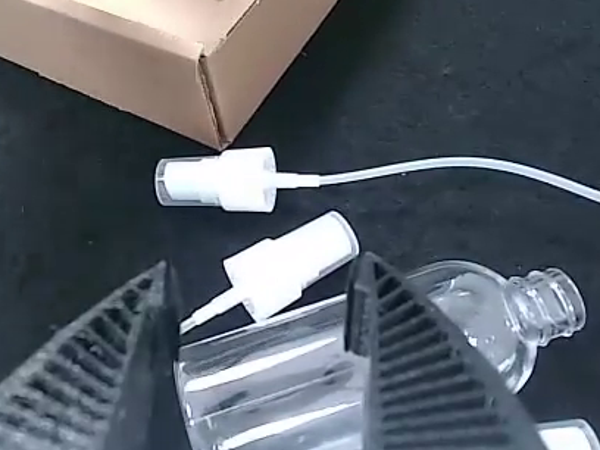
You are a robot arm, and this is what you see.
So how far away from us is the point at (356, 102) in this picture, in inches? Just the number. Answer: 10.5
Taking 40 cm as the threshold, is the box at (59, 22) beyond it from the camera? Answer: Nope.
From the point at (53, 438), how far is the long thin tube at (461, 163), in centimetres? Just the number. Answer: 18.8
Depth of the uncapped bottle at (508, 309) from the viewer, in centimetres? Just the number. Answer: 19.5
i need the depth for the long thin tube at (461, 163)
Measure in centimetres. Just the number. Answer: 24.6
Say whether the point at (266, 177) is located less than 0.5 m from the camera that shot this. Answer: Yep.
